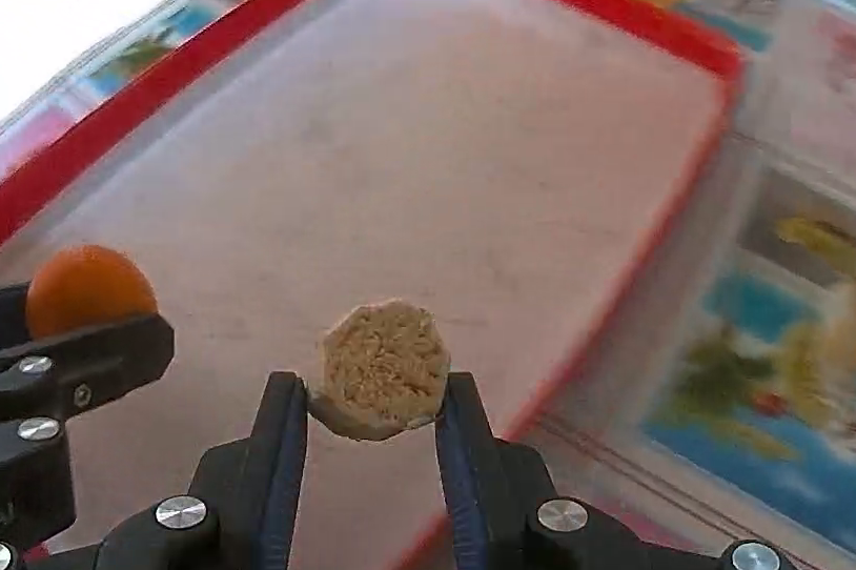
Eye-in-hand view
From this photo, how wide is the beige cut chunk, in inches? No need to be exact. Just the number.
Answer: 1
